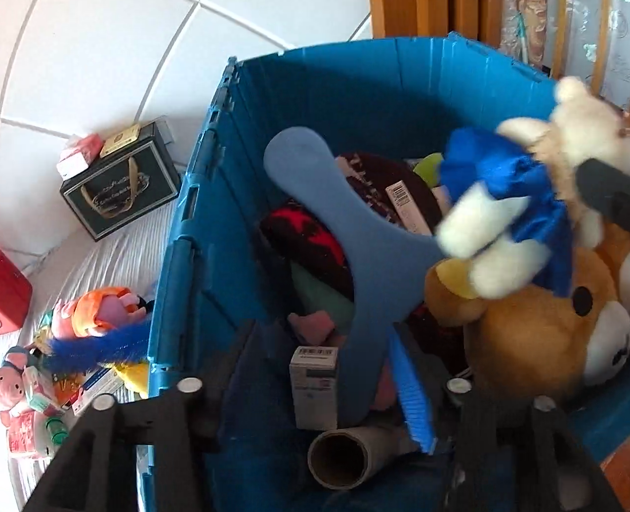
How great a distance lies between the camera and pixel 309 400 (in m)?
0.196

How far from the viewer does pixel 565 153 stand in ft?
0.255

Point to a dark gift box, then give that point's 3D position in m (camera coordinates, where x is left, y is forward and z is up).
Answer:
[124, 182], at (0.436, 0.578, 0.165)

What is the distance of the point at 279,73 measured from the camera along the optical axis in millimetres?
428

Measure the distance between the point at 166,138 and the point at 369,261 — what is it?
69.8 centimetres

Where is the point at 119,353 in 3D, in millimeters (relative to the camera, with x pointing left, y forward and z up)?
(296, 374, -148)

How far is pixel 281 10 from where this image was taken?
568 millimetres

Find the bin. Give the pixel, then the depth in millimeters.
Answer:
(223,112), 233 millimeters

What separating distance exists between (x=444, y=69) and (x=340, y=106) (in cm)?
21.0

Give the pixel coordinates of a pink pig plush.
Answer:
(6, 389)

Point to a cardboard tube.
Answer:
(339, 456)

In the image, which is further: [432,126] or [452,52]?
[432,126]

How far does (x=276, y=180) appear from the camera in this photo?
234 millimetres

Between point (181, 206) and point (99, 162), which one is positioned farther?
point (99, 162)

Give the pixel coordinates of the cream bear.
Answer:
[584,132]

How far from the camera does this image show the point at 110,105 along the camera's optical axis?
545 mm

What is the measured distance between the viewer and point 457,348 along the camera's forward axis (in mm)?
188

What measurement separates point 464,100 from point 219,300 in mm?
498

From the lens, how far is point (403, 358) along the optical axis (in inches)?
3.80

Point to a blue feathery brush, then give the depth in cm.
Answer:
[94,345], 37.3 cm

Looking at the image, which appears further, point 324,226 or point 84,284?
point 84,284

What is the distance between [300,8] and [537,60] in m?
0.933

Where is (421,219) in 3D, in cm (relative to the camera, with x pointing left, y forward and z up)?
(-8.9, 24.3, 3.1)
